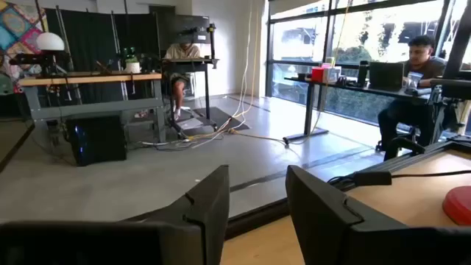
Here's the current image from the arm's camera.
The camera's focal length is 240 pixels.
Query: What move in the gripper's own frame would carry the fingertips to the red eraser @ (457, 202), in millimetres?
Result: 334 mm right, 171 mm down and 217 mm forward, relative to the hand.
